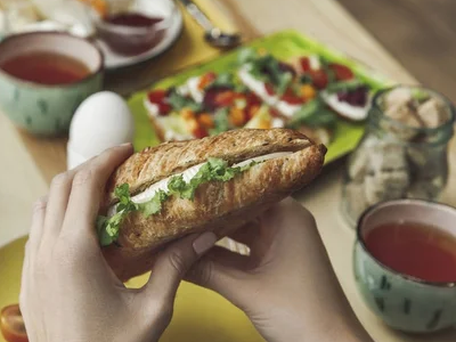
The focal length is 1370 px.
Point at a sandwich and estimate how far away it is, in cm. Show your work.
Location: (200, 190)
Opposite edges: (97, 231), (320, 145)
Size in pixels = sqrt((320 - 97)^2 + (231 - 145)^2) = 239 px
True size: about 16.1 cm
Depth = focal length * true size / size in pixels = 1370 * 16.1 / 239 = 92.3 cm
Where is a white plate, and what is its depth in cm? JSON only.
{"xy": [110, 55], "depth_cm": 131.9}
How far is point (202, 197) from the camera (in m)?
0.912
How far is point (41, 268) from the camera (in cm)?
90.0
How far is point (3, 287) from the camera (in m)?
1.020
